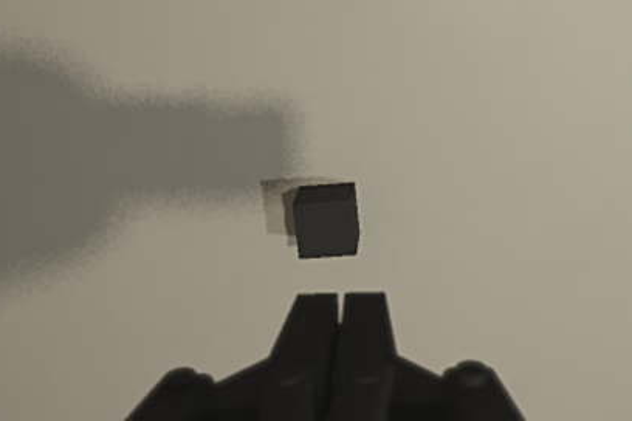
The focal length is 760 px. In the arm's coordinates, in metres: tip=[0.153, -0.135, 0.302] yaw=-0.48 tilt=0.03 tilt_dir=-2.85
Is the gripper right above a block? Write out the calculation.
Block: at (326, 220)
Where the gripper would land: (382, 79)
Gap right in the image ≈ -0.031 m
Gap up in the image ≈ -0.069 m
Image right, in the arm's axes = (cos(yaw), sin(yaw)) = (cos(-0.48), sin(-0.48)) = (0.887, -0.462)
Image up, in the arm's axes = (-sin(yaw), cos(yaw)) = (0.462, 0.887)
Move = gap right · image right + gap up · image up = -0.031 · (0.887, -0.462) + (-0.069) · (0.462, 0.887) = (-0.059, -0.047) m
New position = tip + move = (0.153, -0.135) + (-0.059, -0.047) = (0.094, -0.182) m
Length of the move = √((-0.059)² + (-0.047)²) = 0.075 m
Lined up (within 0.02 m)? 0.075 ≥ 0.02, so no
